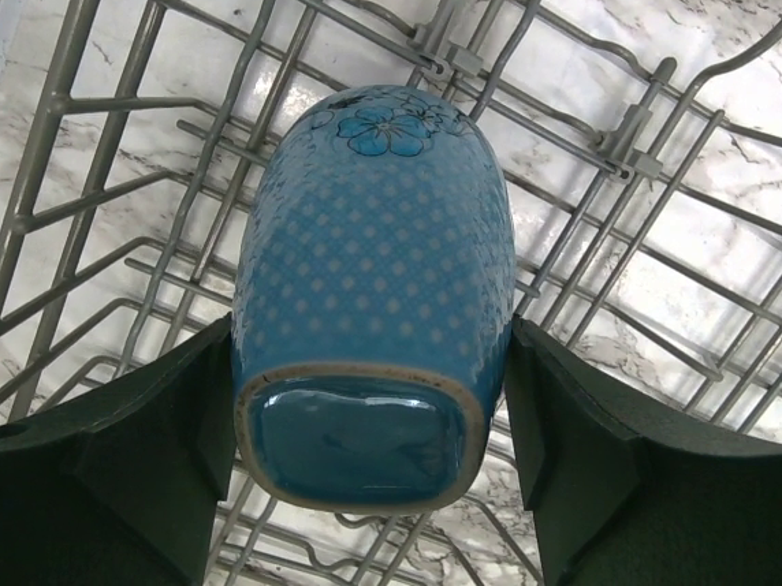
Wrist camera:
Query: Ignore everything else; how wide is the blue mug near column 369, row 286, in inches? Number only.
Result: 2.6
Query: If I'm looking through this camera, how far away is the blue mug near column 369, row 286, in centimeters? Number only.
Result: 10.9
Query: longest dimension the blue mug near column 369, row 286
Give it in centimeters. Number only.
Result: 11.3
